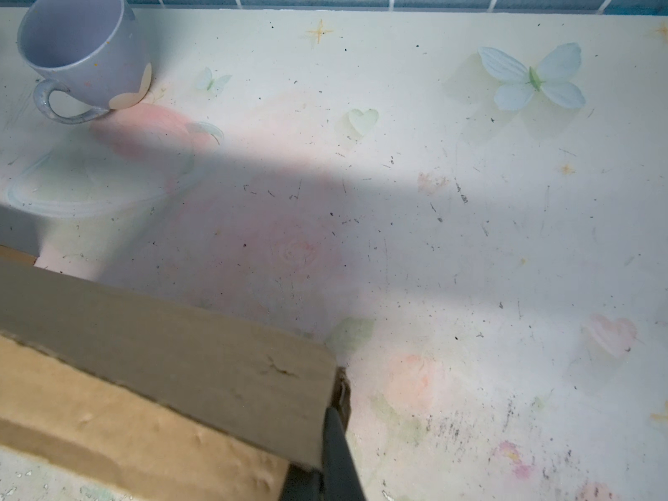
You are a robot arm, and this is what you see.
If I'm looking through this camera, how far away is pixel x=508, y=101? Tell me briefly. It's about 32.6 cm away.
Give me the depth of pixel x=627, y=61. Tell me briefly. I'd say 33.3 cm.
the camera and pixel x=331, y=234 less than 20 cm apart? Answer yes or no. No.
